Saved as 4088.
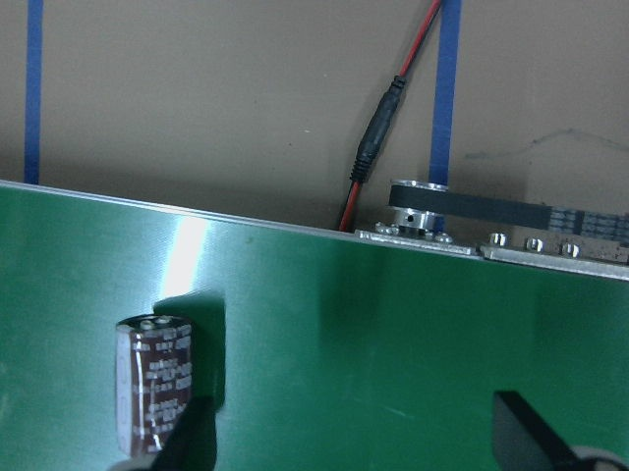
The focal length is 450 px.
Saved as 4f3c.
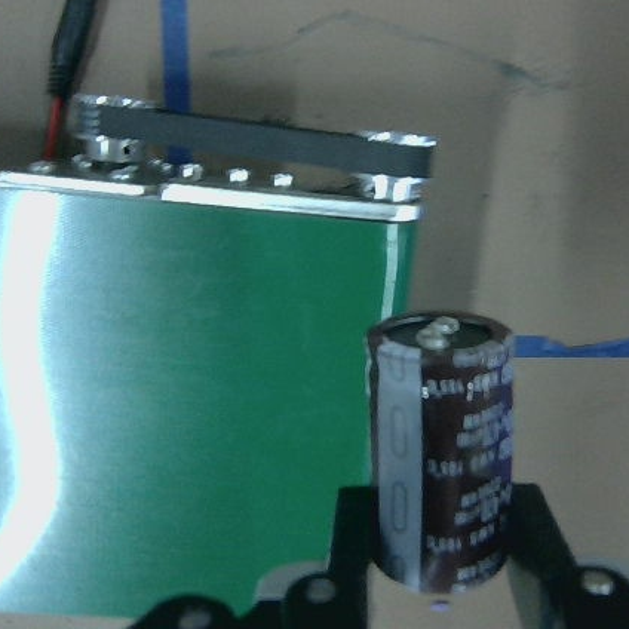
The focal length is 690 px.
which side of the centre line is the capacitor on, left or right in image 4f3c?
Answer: right
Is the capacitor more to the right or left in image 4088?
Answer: left
